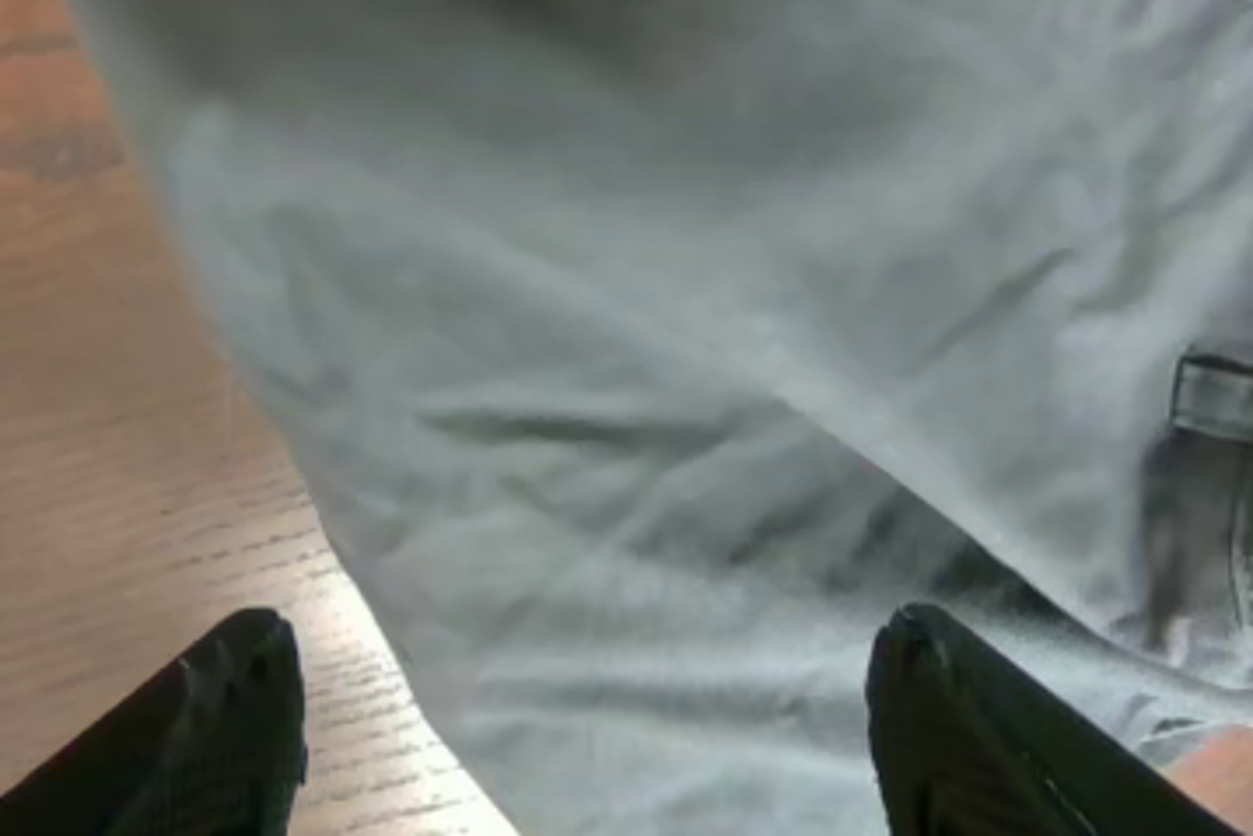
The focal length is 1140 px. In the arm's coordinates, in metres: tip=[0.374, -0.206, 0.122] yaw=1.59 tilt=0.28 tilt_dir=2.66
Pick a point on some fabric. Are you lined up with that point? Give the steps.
Fabric: pixel (670, 57)
Going straight down, the gripper lands at: (507, 361)
Error right in the picture ≈ 0.026 m
Error up in the picture ≈ 0.048 m
Picture right, in the arm's axes = (cos(yaw), sin(yaw)) = (cos(1.59), sin(1.59)) = (-0.019, 1.000)
Picture up, in the arm's axes = (-sin(yaw), cos(yaw)) = (-1.000, -0.019)
Move = error right × picture right + error up × picture up = 0.026 × (-0.019, 1.000) + 0.048 × (-1.000, -0.019) = (-0.048, 0.025) m
Target = tip + move = (0.374, -0.206) + (-0.048, 0.025) = (0.326, -0.181) m
Distance to move = √((-0.048)² + 0.025²) = 0.054 m
Lined up (within 0.02 m)? 0.054 ≥ 0.02, so no
